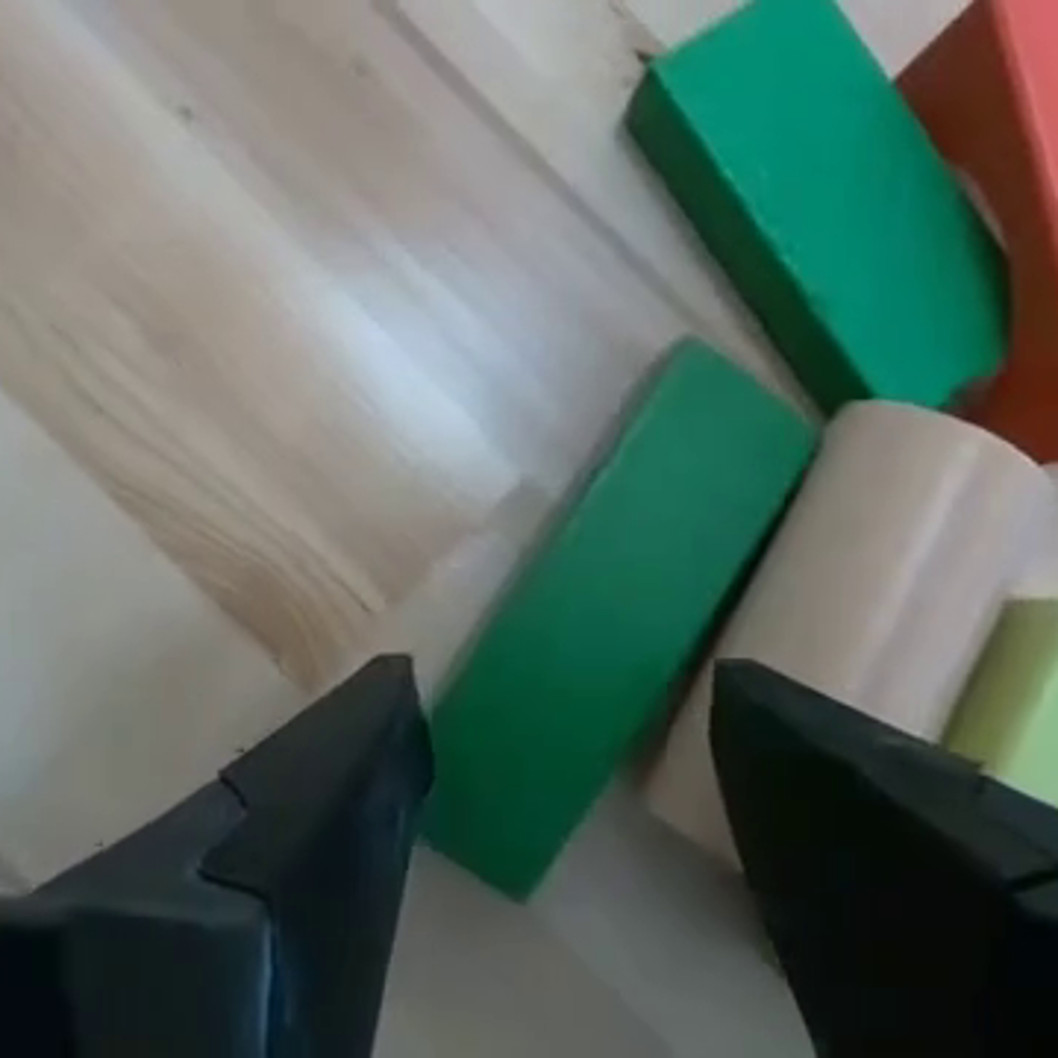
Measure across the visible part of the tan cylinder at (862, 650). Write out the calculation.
True span: about 2.7 cm
Opposite edges: (747, 588), (956, 701)
Span in pixels = sqrt((956 - 747)^2 + (701 - 588)^2) = 238 px
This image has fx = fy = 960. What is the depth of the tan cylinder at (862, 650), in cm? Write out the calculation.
Distance = focal length * true span / span in pixels = 960 * 2.7 / 238 = 10.9 cm
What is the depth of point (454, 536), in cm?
13.2
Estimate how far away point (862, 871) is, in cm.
7.6
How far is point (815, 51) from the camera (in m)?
0.124
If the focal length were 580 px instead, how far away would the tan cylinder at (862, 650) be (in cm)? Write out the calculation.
Distance = focal length * true span / span in pixels = 580 * 2.7 / 238 = 6.6 cm
